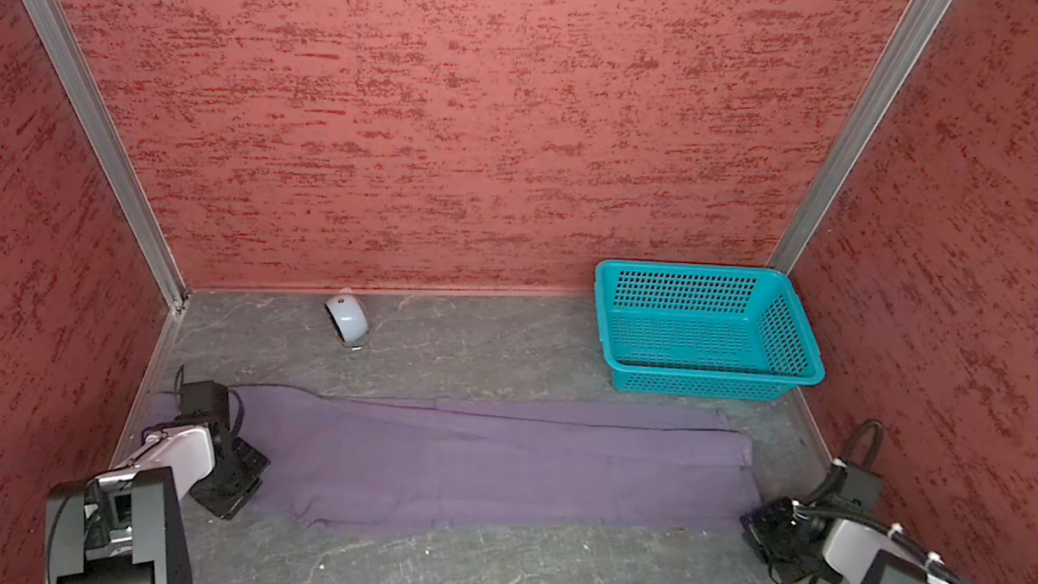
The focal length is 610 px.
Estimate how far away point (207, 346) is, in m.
1.154
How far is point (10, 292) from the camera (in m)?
0.800
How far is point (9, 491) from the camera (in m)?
0.793
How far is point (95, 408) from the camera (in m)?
1.010
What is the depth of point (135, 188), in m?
1.067
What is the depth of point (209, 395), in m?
0.789
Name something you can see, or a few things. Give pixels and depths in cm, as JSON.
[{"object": "white egg-shaped timer", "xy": [345, 311], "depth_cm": 108.9}]
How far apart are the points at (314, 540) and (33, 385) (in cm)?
44.4
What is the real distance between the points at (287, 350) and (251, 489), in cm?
33.9
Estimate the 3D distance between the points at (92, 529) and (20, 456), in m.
0.407
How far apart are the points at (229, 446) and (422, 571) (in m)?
0.333
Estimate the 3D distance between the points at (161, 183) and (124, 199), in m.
0.067
